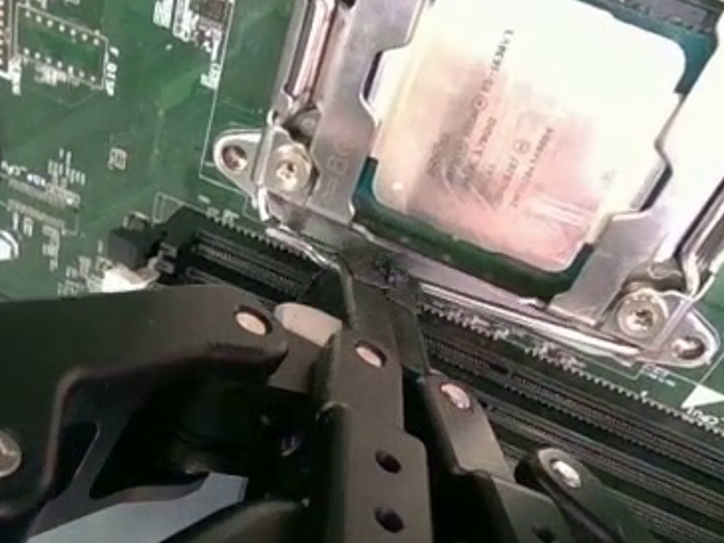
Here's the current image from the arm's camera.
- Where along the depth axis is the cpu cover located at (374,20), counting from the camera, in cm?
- 13.1 cm or so.
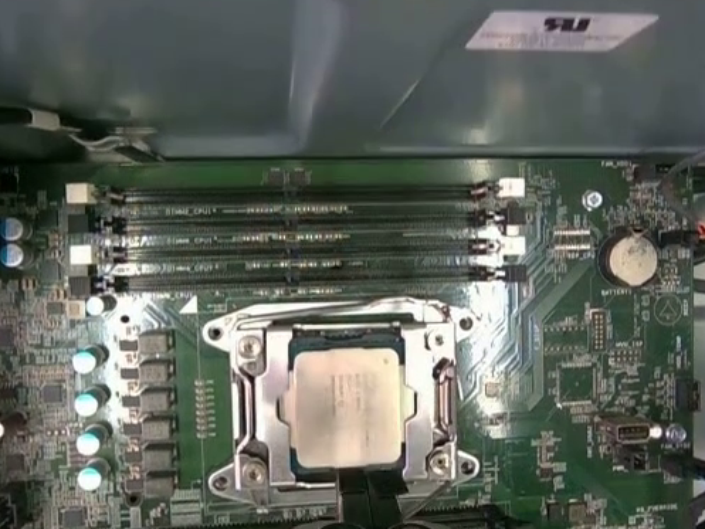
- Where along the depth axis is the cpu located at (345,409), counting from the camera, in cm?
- 20.2 cm or so.
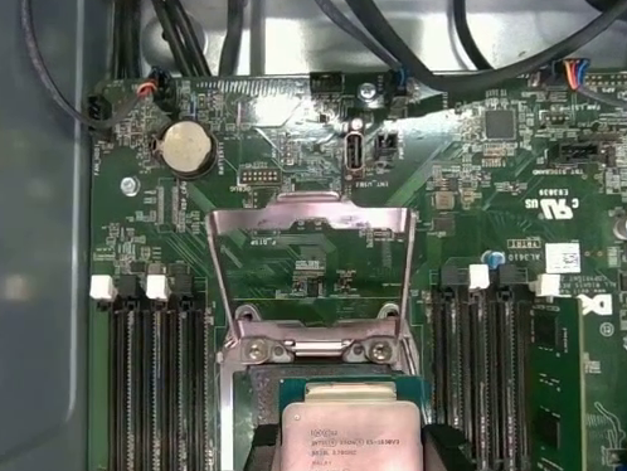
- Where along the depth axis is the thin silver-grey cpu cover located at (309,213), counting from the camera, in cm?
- 19.4 cm or so.
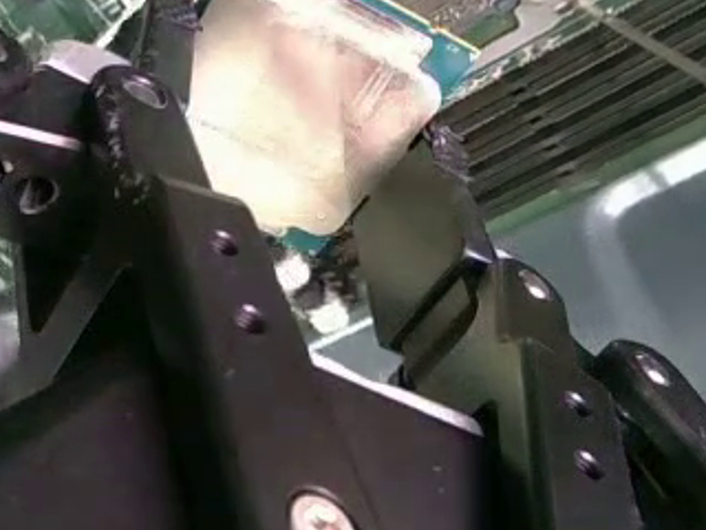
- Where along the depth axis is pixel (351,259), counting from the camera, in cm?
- 25.9 cm or so.
